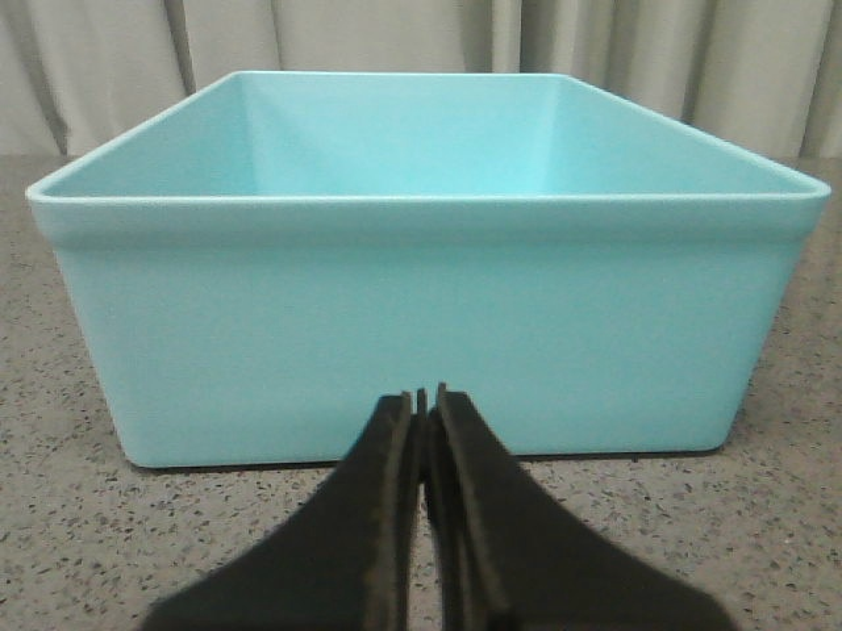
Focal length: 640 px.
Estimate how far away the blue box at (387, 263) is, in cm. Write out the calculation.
Actual size ≈ 22.2 cm
Edges: (63, 274), (800, 251)
Size in the image = √((800 − 63)² + (274 − 251)²) = 737 px
Distance = focal length × actual size / size in the image = 640 × 22.2 / 737 = 19.3 cm
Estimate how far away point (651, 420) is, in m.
0.230
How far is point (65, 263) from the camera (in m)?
0.188
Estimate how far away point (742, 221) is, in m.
0.193
